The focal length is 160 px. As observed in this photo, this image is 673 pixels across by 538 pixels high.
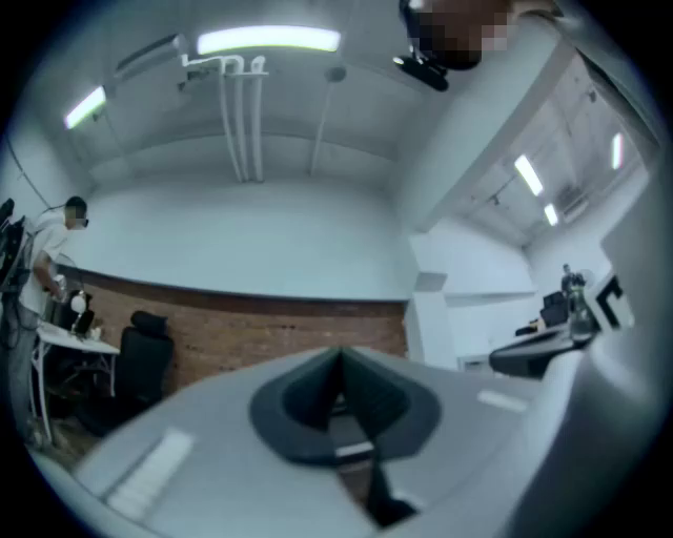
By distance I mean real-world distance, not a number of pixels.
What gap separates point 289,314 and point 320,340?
0.325 m

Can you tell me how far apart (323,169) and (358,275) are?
1.548 metres

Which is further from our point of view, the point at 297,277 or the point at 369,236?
the point at 369,236

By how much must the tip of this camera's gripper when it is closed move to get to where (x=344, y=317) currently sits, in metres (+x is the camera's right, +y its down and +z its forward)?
(0.053, 0.360, 1.226)

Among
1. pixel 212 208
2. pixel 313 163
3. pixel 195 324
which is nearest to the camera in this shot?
pixel 195 324

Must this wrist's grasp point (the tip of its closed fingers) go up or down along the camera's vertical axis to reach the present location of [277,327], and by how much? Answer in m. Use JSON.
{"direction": "down", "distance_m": 0.397}

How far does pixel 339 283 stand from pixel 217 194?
65.34 inches

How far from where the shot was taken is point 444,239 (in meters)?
2.058

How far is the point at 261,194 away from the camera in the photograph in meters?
1.557

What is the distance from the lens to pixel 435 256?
1477mm

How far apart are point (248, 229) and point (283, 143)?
1.181 m

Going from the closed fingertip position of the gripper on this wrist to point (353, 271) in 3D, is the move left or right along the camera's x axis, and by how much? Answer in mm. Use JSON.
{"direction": "right", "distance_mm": 140}

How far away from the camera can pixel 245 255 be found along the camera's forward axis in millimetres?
1214

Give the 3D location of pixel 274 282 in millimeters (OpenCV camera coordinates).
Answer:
(-487, 92, 1182)

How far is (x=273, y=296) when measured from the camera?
1.170 meters

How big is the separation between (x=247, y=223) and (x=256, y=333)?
3.294 feet

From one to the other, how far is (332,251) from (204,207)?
56.93 inches

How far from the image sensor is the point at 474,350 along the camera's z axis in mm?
1469

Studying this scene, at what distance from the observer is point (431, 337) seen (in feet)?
4.051

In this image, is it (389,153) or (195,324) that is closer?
(195,324)

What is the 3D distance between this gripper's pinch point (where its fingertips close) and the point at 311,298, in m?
1.153

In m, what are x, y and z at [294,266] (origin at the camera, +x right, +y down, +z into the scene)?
(-0.353, -0.033, 1.289)

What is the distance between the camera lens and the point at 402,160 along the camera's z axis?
1744 millimetres

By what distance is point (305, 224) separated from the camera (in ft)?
4.982

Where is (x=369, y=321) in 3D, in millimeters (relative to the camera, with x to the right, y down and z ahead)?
(292, 460, 1377)

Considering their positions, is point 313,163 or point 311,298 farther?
point 313,163

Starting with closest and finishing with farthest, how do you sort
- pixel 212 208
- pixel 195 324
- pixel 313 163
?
pixel 195 324
pixel 212 208
pixel 313 163
